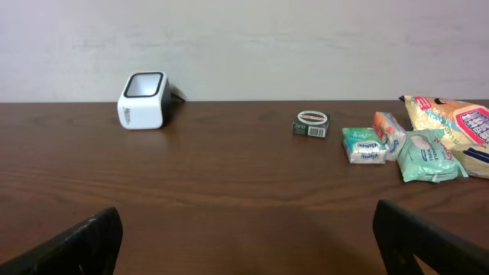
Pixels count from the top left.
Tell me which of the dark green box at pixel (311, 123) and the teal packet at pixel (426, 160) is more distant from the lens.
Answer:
the dark green box
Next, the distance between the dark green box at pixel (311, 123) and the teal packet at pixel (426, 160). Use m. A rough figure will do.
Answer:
0.18 m
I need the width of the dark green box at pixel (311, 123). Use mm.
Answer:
60 mm
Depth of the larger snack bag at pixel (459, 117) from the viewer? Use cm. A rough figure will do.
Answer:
42 cm
